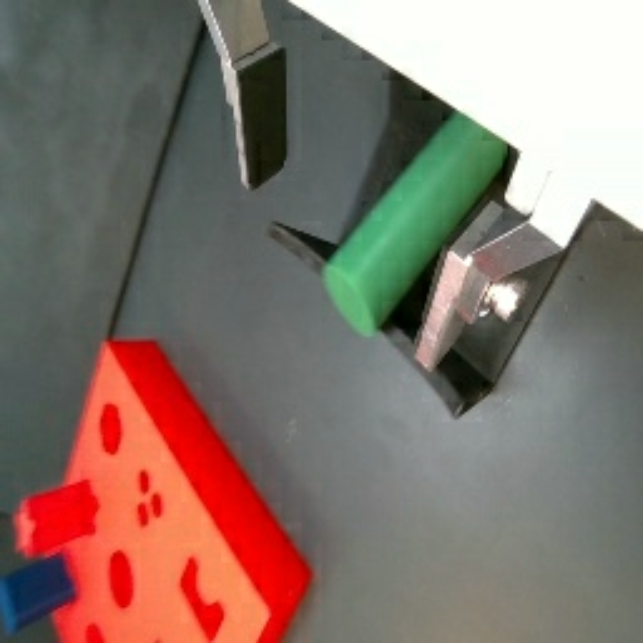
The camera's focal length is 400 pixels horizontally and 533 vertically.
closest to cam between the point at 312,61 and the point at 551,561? the point at 551,561
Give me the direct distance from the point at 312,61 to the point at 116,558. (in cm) around 35.3 cm
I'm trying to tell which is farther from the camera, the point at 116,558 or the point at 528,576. the point at 116,558
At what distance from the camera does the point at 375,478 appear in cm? around 25.8 cm
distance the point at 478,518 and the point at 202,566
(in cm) around 18.6 cm
